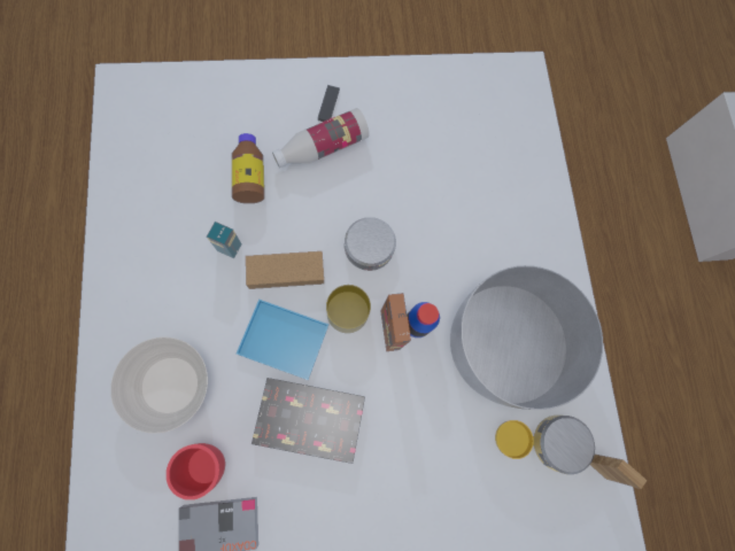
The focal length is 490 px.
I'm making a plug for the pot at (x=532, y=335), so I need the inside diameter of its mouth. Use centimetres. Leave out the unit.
20.5

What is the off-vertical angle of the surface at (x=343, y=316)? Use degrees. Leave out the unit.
90

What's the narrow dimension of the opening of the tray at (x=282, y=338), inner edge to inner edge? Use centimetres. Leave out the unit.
8.8

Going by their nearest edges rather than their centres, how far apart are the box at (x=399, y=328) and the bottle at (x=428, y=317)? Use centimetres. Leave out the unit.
1.3

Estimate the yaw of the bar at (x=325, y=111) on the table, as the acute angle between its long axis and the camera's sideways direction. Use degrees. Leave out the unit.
76

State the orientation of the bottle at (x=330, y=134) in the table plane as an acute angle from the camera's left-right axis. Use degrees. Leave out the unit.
28

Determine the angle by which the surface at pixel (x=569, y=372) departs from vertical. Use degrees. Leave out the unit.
7

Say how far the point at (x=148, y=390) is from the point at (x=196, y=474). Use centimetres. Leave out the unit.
14.6

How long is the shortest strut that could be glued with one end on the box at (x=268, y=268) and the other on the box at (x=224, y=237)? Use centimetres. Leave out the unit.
2.2

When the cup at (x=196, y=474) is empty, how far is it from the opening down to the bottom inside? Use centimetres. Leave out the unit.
6.8

